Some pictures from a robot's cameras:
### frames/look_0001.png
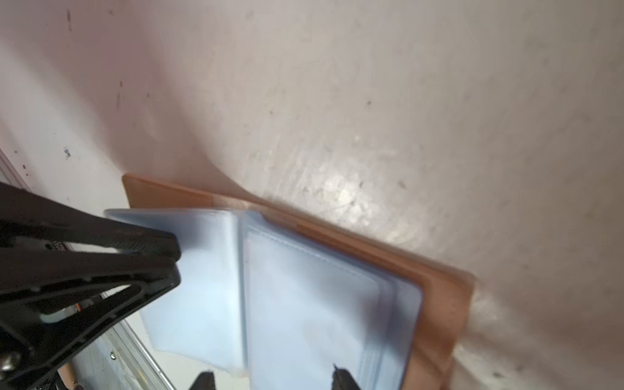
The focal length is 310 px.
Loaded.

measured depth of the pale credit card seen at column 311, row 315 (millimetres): 125
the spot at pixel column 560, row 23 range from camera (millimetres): 68
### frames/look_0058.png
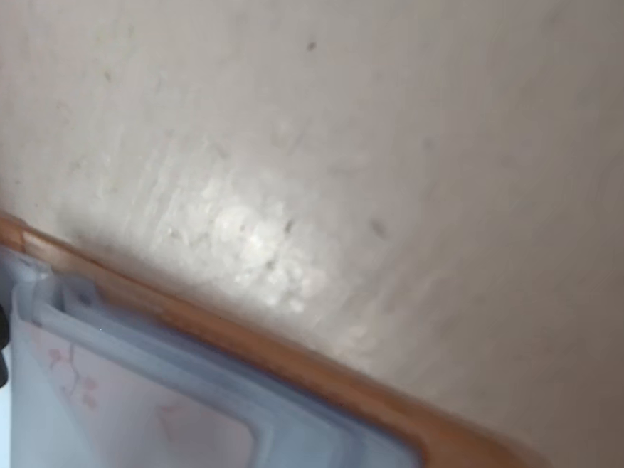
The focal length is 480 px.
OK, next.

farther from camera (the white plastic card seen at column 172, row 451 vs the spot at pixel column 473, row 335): white plastic card seen at column 172, row 451
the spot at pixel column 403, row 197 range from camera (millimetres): 68
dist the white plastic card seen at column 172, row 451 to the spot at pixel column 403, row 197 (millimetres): 66
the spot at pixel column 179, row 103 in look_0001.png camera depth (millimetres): 134
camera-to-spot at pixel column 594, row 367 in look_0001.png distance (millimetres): 83
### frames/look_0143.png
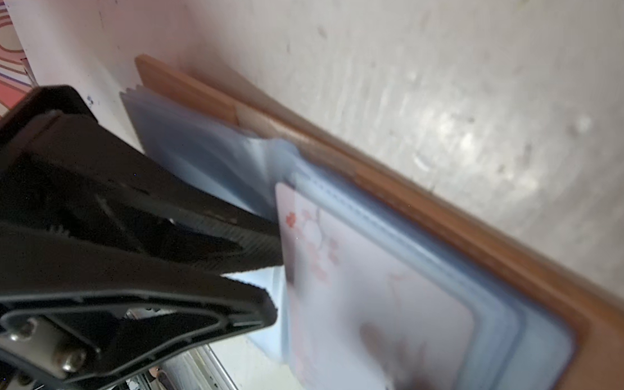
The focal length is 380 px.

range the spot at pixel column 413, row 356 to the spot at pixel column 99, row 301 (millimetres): 81
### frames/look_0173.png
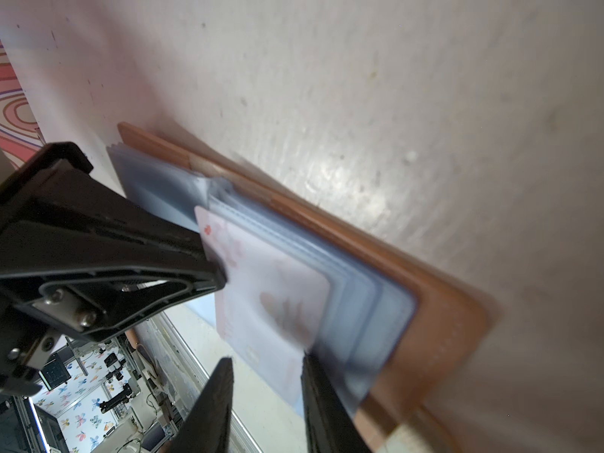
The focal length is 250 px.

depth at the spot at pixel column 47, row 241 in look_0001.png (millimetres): 111
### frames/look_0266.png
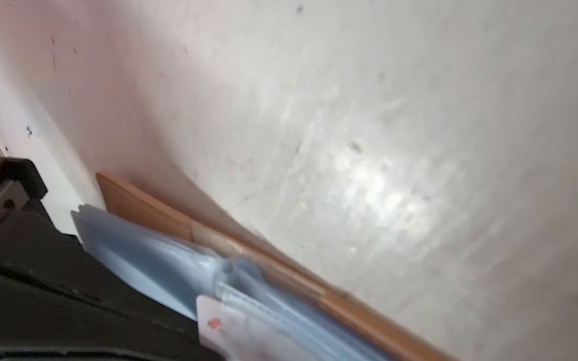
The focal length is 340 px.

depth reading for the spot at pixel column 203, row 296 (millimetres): 96
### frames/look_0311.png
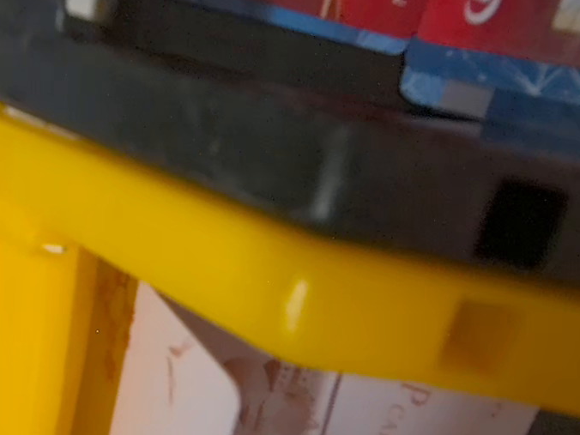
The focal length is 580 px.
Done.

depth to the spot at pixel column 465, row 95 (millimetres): 124
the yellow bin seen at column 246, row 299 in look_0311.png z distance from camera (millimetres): 50
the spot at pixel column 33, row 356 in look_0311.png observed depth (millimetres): 79
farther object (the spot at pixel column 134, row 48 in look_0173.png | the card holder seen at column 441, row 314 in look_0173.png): spot at pixel column 134, row 48 in look_0173.png
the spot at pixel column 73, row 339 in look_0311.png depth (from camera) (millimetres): 79
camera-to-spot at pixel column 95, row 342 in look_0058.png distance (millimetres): 95
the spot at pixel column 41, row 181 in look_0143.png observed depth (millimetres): 126
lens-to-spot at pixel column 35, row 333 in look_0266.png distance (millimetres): 80
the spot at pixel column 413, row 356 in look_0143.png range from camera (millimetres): 88
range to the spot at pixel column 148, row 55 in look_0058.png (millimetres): 73
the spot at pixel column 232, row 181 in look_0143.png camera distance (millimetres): 123
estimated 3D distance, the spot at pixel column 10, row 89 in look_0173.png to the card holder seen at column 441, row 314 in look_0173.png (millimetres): 696
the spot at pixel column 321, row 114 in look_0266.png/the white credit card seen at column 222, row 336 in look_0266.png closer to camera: spot at pixel column 321, row 114 in look_0266.png
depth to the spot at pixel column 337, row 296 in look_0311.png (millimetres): 49
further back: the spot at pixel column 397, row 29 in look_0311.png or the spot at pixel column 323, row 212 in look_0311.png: spot at pixel column 397, row 29 in look_0311.png
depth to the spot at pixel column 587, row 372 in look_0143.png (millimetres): 59
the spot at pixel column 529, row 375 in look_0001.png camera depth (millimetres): 91
